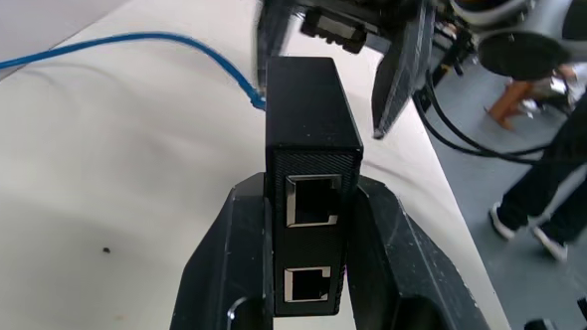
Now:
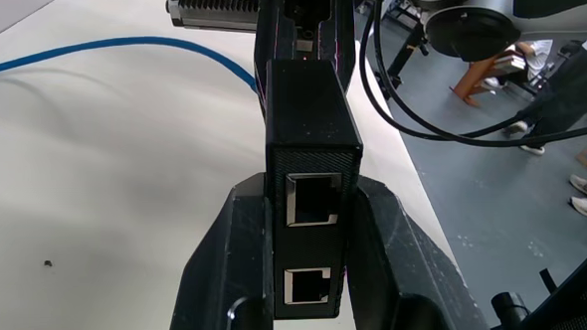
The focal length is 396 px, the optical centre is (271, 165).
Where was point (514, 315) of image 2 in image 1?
out of view
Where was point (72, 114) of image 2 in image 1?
[126, 115]
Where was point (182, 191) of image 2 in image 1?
[226, 190]
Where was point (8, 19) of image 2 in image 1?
[71, 28]
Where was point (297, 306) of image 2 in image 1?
on the gripper
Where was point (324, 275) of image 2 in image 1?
on the gripper
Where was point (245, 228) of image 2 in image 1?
on the gripper
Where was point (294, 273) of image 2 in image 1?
on the gripper
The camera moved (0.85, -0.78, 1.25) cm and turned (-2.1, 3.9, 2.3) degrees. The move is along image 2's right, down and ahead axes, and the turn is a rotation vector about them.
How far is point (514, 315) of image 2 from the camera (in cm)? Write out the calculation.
In image 1: out of view, so can't triangulate
Estimated depth ≈ 67.8 cm
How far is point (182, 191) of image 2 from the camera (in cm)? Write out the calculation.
In image 1: (226, 190)
Lens distortion: small
Without the rotation = (226, 190) rotated by (2.1, -3.9, -2.3) degrees = (199, 178)
Shift in x = 199 - 182 = 17 px
Pixels from centre = 199 - 271 = -72 px
Depth = (focal length · move right - pixels from centre · move ahead) / shift = (396 · 0.85 - (-72) · 1.25) / 17 = (336.6 - (-90)) / 17 = 426.6 / 17 = 25.1 cm
